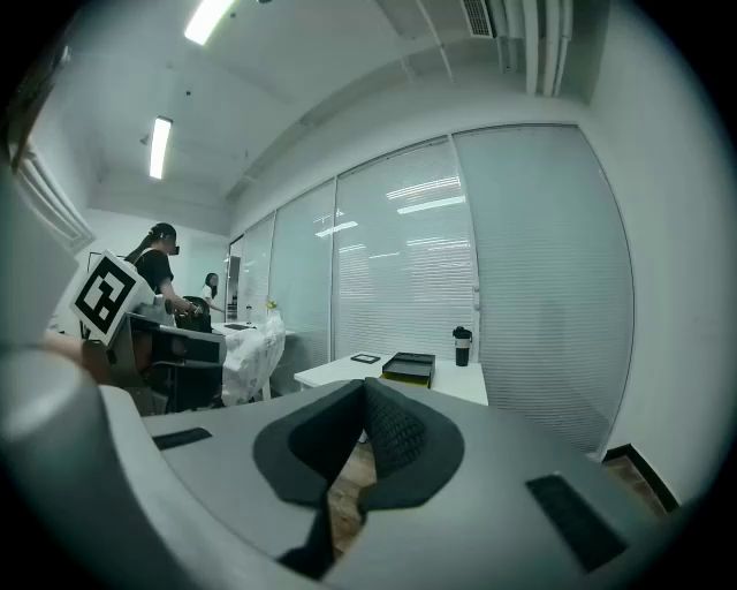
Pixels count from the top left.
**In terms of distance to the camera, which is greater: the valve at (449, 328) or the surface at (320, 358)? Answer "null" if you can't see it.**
null

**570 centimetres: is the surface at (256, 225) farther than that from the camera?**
No

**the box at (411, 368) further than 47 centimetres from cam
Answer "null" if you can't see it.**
Yes

